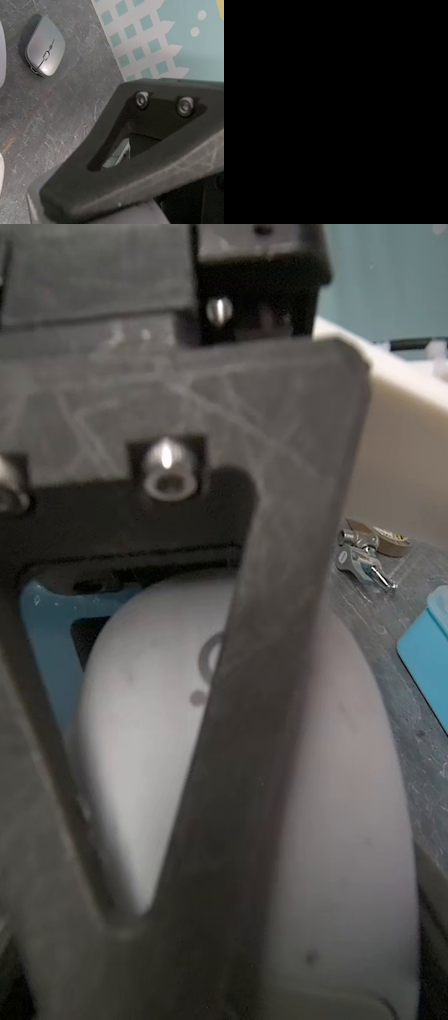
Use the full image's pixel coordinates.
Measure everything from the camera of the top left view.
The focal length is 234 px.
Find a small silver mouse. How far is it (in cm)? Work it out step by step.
Pixel: (46, 47)
Opposite edges: (29, 39), (62, 55)
Size in pixels = √((62 - 29)² + (55 - 39)²) = 37 px
Actual size ≈ 5.6 cm
Depth = focal length · actual size / size in pixels = 234 · 5.6 / 37 = 35.4 cm
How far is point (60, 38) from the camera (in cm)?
40.2
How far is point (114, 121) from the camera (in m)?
0.10
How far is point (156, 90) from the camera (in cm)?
10.1
